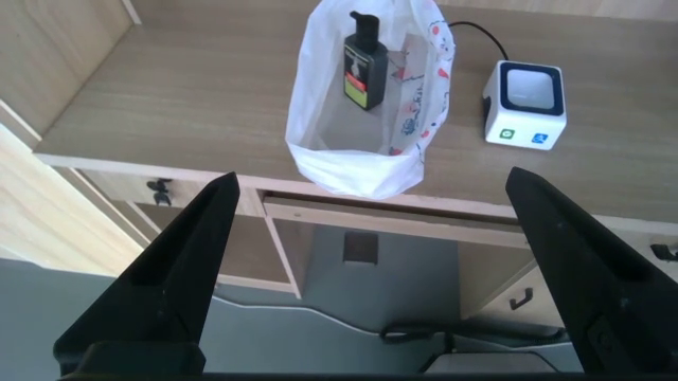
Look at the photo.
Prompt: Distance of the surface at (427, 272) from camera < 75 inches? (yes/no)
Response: Yes

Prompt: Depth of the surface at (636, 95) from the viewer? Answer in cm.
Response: The camera is 57.0 centimetres from the surface at (636, 95).

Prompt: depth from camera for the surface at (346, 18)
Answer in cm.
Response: The camera is 49.0 centimetres from the surface at (346, 18).

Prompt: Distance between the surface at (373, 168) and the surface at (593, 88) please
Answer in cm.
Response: I'd say 46.6 centimetres.

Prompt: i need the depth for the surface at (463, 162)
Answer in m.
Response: The surface at (463, 162) sits about 0.487 metres away.

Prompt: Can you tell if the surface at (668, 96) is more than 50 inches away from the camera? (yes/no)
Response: No

